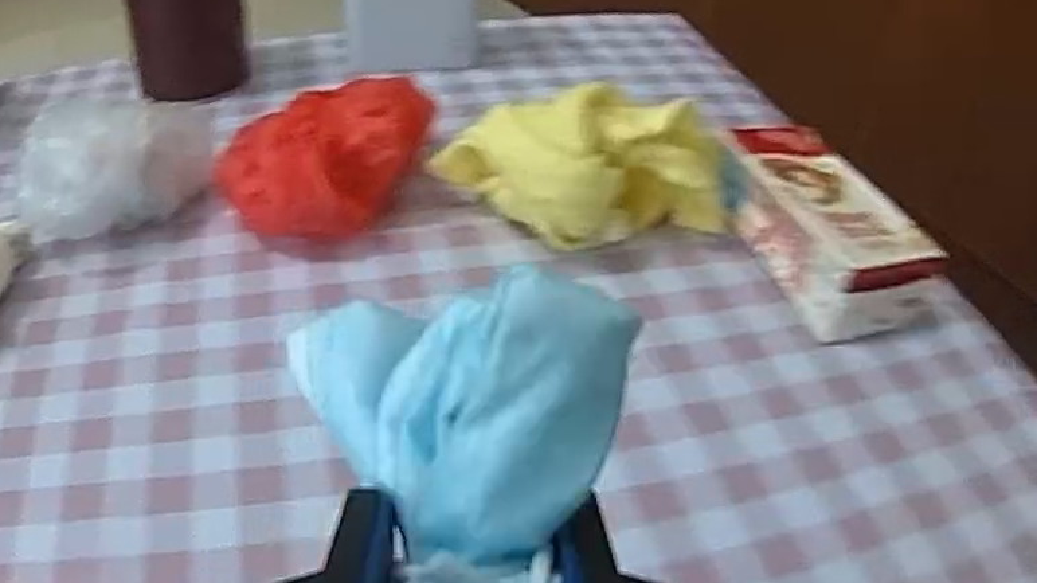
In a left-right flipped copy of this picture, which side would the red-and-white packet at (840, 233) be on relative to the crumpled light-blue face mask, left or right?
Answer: Left.
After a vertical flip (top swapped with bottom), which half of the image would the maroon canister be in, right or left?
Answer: Left.
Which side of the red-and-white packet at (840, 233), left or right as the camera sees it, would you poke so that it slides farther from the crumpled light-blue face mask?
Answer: Left.
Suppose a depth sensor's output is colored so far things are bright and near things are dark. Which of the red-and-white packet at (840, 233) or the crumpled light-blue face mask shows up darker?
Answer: The crumpled light-blue face mask.
